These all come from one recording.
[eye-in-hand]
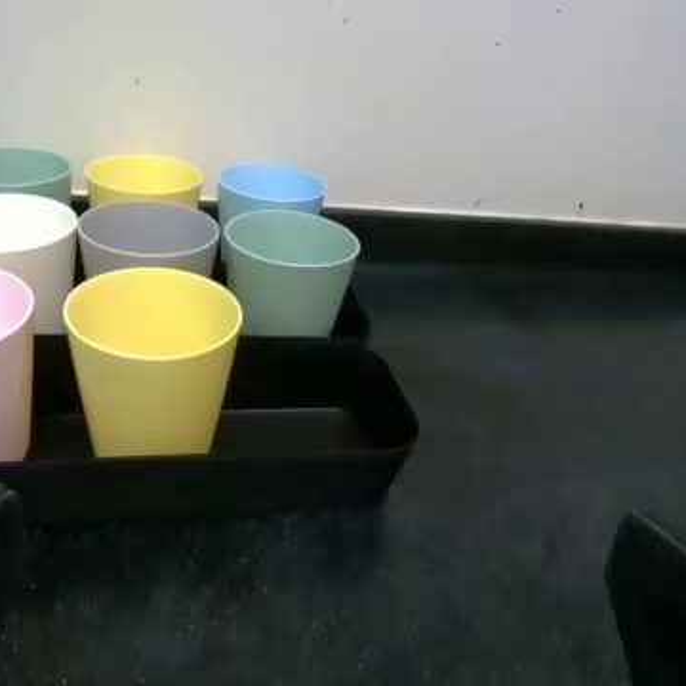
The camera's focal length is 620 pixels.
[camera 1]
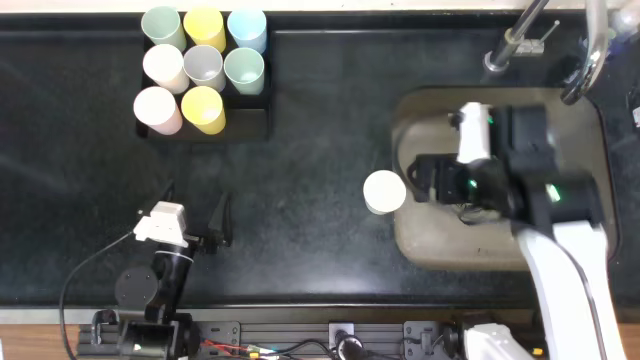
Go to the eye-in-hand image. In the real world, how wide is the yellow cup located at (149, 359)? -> approximately 0.061 metres
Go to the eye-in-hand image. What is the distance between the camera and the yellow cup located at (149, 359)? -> approximately 0.226 metres
